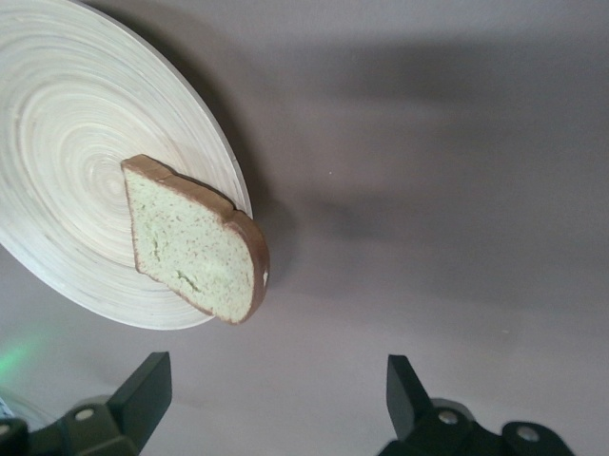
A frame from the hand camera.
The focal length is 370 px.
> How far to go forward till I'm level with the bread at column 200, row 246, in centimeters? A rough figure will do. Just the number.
13
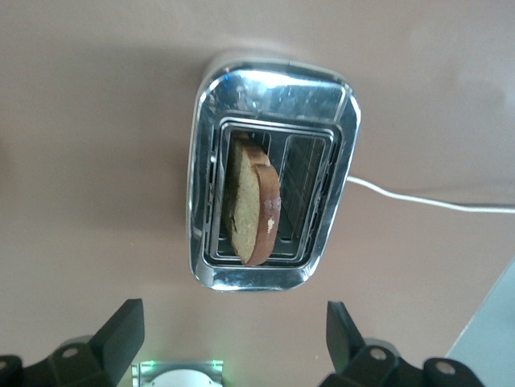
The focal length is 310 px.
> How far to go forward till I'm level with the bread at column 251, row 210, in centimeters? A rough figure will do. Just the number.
11
